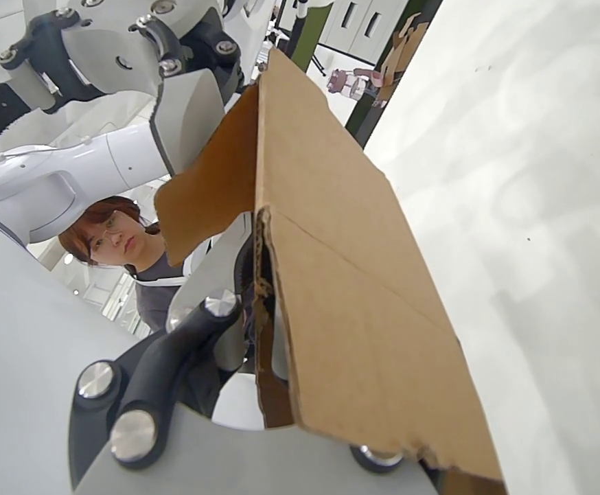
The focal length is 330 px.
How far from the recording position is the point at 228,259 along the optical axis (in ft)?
0.33

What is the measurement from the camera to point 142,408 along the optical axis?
0.207 ft

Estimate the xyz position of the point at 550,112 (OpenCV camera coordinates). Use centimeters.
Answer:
(20.0, -10.7, 25.3)

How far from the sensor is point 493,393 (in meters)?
0.26

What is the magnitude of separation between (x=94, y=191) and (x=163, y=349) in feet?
1.58

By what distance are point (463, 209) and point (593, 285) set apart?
145 millimetres

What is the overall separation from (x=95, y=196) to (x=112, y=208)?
0.41m

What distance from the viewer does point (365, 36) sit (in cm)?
144.0

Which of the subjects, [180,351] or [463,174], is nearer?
[180,351]

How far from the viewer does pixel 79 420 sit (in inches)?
2.52

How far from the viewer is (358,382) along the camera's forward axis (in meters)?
0.07

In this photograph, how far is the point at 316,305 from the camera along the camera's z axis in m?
0.07

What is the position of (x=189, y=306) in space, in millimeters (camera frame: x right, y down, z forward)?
(-29, 15, 87)

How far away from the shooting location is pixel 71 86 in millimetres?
151

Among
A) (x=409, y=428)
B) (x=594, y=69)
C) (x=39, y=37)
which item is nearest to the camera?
(x=409, y=428)

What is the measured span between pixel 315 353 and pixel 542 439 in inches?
9.07

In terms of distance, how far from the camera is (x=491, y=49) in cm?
33.0

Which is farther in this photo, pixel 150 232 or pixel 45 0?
pixel 45 0

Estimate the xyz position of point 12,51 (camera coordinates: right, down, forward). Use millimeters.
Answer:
(-136, -91, 127)

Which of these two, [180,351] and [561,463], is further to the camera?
[561,463]

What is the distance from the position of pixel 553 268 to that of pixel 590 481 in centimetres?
12.4

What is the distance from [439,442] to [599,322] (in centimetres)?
18.9

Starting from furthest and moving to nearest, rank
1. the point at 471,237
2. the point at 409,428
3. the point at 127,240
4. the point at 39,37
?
the point at 127,240, the point at 471,237, the point at 39,37, the point at 409,428
